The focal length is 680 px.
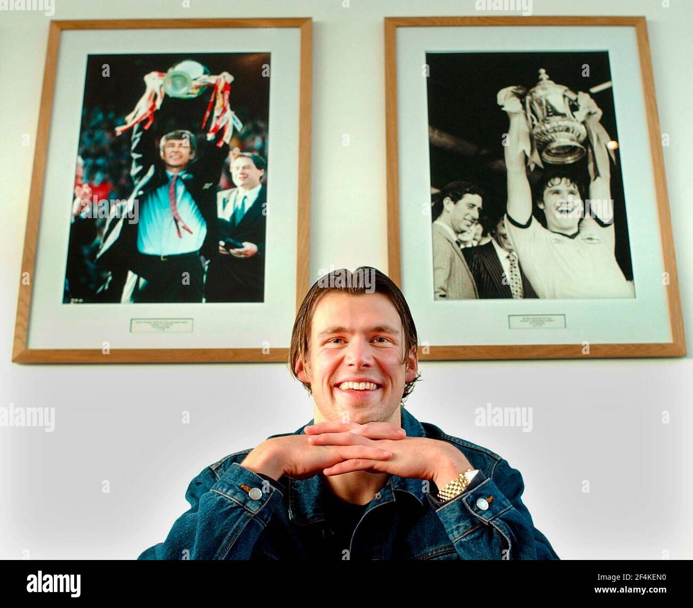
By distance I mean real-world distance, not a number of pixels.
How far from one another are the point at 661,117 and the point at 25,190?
1.65m

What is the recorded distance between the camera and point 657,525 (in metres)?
1.51

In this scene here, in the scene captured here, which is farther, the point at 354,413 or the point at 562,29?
the point at 562,29

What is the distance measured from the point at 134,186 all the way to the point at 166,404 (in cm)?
56

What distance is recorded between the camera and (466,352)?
1587 millimetres

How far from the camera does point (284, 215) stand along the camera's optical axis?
5.55 feet

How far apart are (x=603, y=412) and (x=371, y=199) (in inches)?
29.7

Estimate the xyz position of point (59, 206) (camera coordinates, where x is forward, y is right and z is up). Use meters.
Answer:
(1.71, -0.72, 0.24)

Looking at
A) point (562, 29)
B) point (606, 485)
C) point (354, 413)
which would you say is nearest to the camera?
point (354, 413)

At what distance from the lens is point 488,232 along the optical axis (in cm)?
167

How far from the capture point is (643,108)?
176 centimetres

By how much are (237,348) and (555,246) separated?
2.65ft

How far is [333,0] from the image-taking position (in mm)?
1857

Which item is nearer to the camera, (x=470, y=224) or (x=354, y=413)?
(x=354, y=413)

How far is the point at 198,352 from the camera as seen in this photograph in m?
1.60

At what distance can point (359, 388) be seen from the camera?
1118 millimetres

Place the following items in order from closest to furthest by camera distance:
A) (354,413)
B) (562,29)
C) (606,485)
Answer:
(354,413)
(606,485)
(562,29)

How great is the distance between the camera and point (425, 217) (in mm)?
1685

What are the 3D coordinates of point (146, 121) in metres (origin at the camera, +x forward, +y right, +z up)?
(1.78, -0.52, 0.47)

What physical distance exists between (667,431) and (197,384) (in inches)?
42.9

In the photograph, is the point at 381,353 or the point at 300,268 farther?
the point at 300,268

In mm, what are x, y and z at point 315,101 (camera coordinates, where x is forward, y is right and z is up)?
(1787, -82, 531)

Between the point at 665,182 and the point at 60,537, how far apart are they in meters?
1.66
